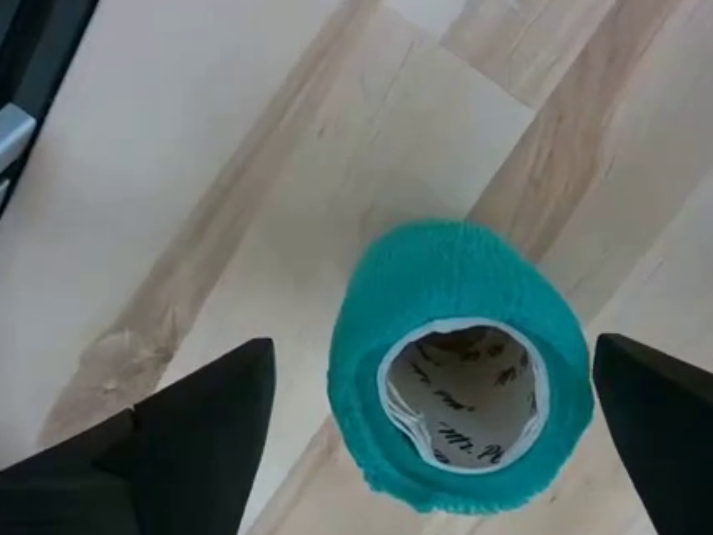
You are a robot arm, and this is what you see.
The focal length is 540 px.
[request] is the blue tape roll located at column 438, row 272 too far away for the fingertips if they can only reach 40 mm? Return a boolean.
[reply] False
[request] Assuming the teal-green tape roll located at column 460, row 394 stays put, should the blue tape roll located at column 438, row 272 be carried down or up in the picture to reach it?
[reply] Down
